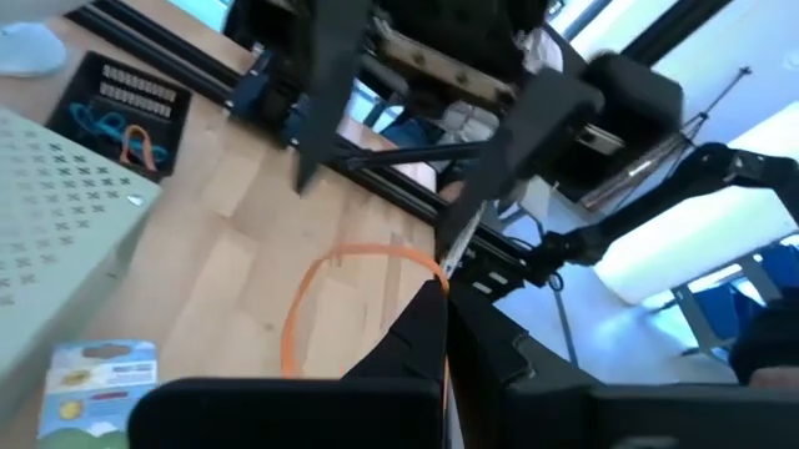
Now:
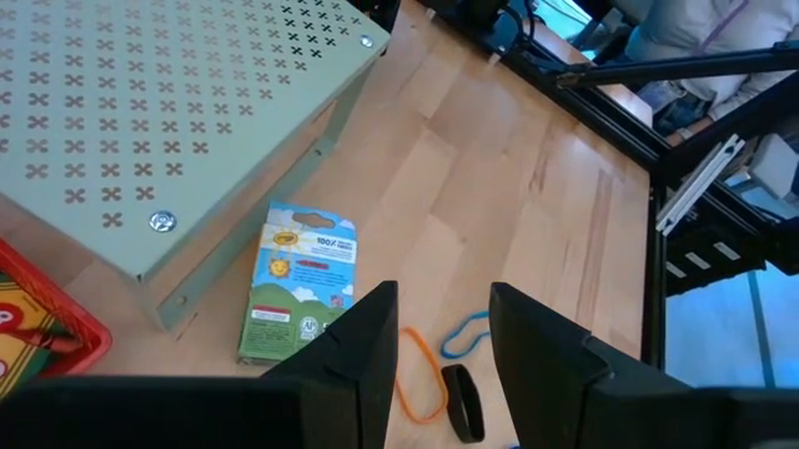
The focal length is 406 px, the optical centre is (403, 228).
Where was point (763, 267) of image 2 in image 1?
[523, 285]
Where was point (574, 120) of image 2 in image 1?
[367, 192]
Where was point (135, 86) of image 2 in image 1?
out of view
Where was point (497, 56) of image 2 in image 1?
[292, 148]
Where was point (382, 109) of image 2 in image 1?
[180, 216]
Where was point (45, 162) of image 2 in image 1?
out of view
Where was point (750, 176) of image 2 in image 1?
[519, 207]
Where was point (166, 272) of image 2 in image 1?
out of view
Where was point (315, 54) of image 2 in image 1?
[82, 224]
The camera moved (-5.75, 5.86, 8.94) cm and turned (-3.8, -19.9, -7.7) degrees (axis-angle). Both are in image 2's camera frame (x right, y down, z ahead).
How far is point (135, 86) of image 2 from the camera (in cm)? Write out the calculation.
Same point in image 1: out of view, so can't triangulate
Depth ≈ 18.2 cm
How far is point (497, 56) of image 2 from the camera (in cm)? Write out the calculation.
Same point in image 1: (292, 148)
Lens distortion: small
Without the rotation = (292, 148) rotated by (3.8, 19.9, 7.7) degrees = (448, 118)
Disparity in y = 118 - 56 = 62 px
Pixels from centre = 118 - 228 = -110 px
Depth = (focal length × move down - pixels from centre × move ahead) / disparity = (406 × 5.86 - (-110) × 8.94) / 62 = (2379.16 - (-983.4)) / 62 = 3362.56 / 62 = 54.2 cm
